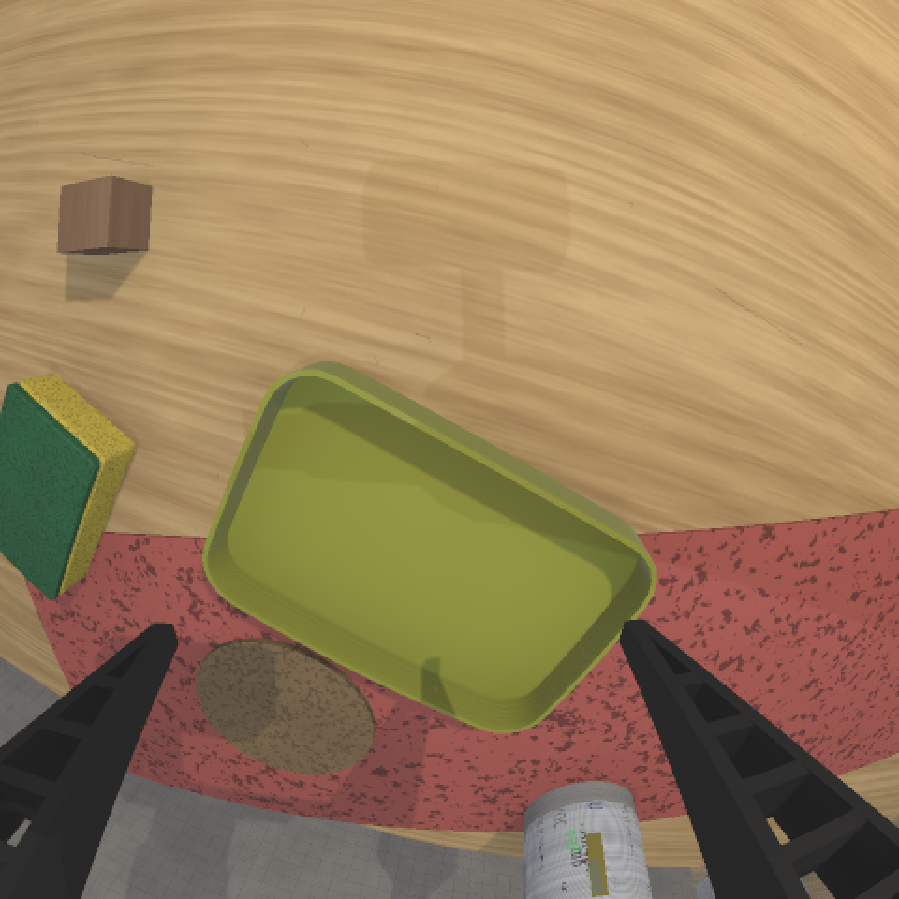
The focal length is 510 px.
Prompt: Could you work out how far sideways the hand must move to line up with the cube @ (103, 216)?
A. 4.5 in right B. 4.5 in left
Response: B

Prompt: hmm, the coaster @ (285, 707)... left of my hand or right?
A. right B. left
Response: B

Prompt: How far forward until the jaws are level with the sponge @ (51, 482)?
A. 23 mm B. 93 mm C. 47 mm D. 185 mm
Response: B

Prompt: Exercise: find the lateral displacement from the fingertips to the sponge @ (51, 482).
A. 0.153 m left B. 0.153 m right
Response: A

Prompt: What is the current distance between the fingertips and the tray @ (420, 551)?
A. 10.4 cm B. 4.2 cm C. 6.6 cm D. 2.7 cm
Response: A

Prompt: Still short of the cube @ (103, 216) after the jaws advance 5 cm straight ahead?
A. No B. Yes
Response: B

